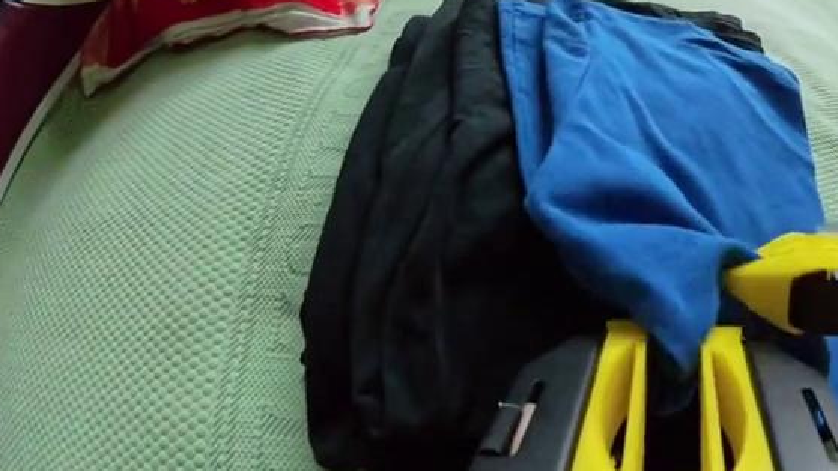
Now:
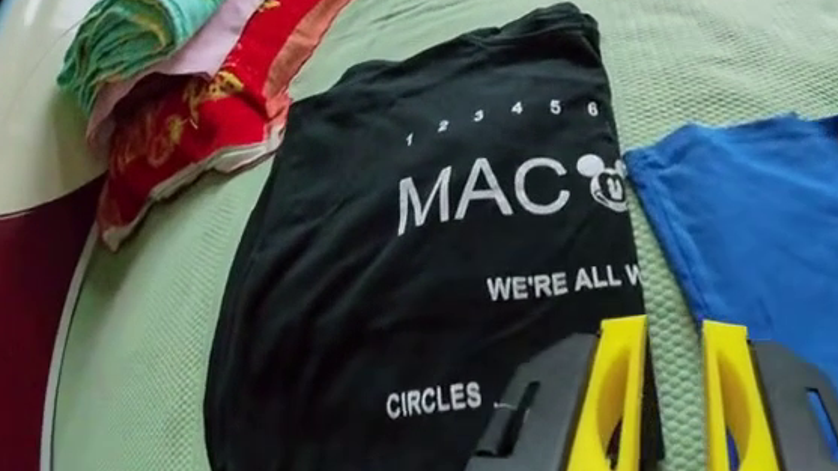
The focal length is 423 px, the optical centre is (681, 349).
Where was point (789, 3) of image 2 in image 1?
out of view
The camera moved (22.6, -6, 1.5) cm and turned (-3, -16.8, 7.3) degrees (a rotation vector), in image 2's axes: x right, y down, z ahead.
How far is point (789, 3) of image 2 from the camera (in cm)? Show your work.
Match in image 1: out of view, so can't triangulate
Depth ≈ 45.4 cm
